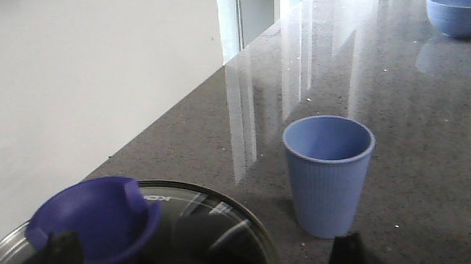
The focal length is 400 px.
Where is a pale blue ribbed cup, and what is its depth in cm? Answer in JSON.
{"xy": [328, 147], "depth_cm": 41.9}
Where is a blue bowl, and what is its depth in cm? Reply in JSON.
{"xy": [450, 21], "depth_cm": 77.4}
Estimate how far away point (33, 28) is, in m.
0.433
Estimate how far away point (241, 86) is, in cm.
72.1
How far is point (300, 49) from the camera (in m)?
0.834
